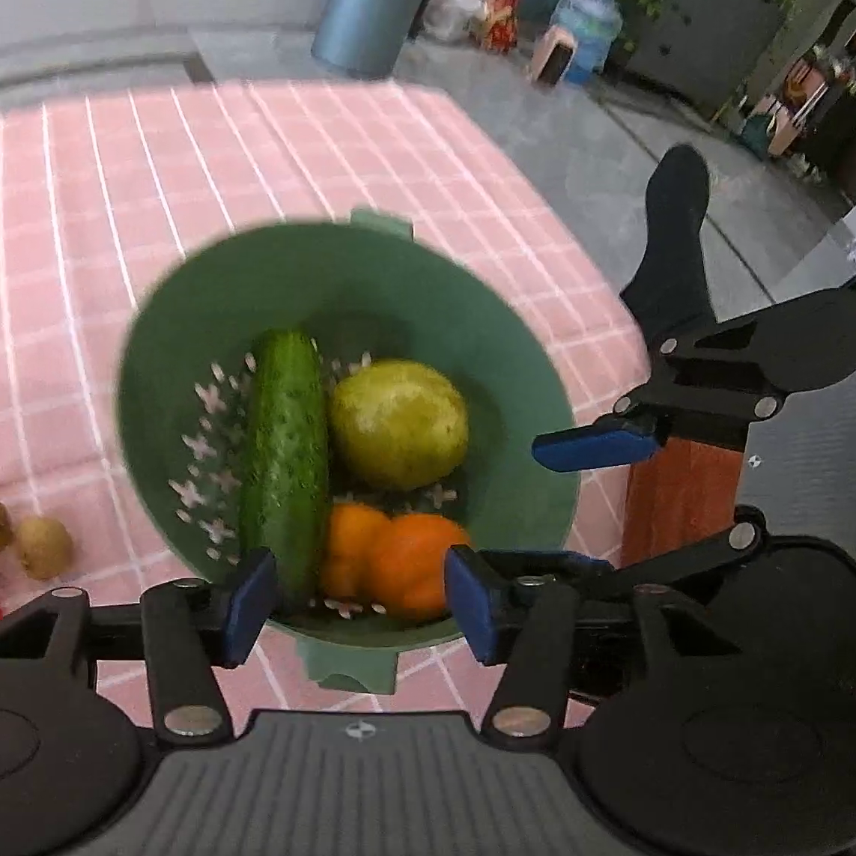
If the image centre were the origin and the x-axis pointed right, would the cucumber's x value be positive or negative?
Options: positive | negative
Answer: negative
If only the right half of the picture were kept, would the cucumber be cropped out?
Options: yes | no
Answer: yes
